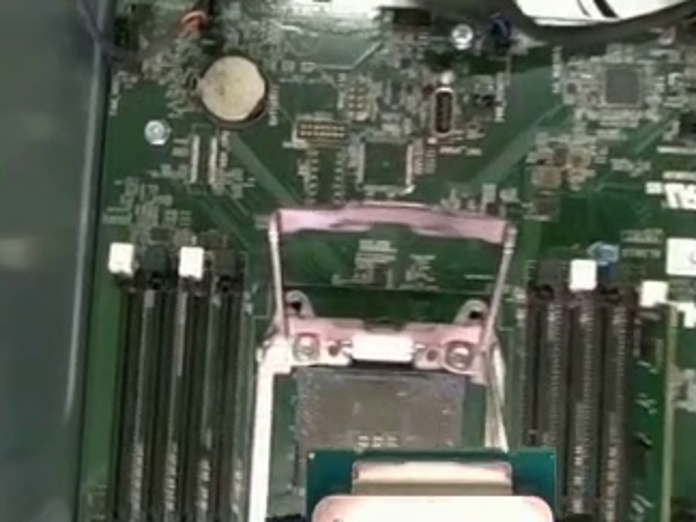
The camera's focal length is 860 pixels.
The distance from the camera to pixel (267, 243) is 10.5 inches.
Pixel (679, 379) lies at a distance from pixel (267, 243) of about 5.3 inches.
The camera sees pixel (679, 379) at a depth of 10.4 inches.
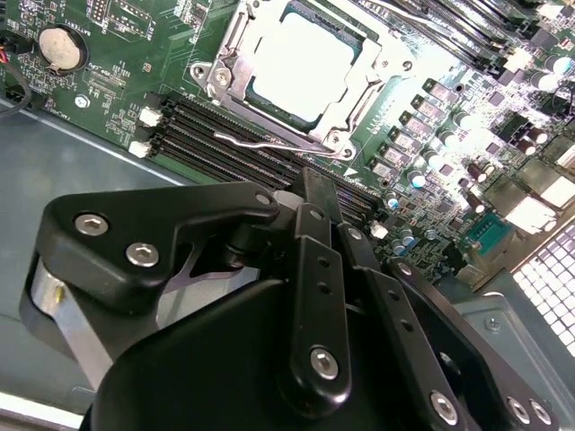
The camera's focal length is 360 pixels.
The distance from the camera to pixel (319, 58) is 7.0 inches.
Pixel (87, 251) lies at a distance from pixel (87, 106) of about 6.5 inches.
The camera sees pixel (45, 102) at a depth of 7.9 inches.
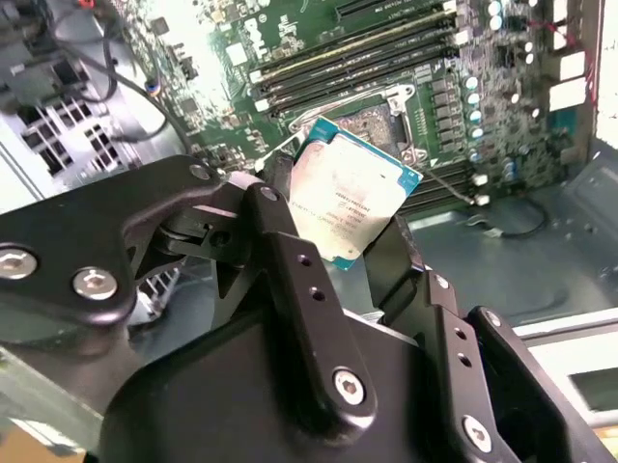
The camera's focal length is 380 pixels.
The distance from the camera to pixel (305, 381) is 2.5 inches.
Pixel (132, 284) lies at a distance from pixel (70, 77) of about 9.5 inches.
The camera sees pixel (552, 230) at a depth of 11.5 inches.
